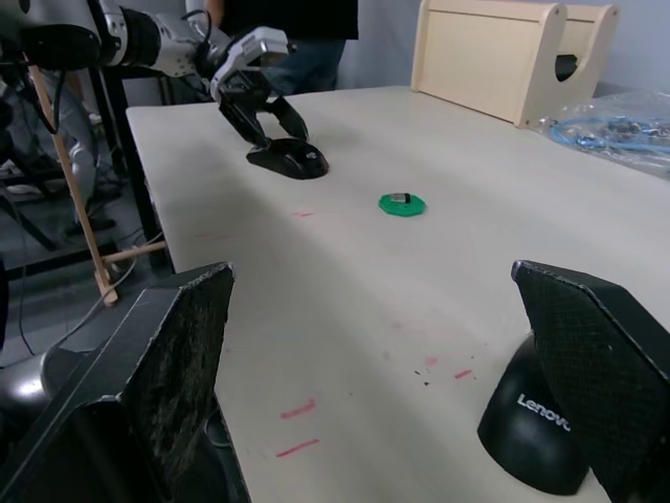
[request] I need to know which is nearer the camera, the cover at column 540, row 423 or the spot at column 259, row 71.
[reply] The cover at column 540, row 423
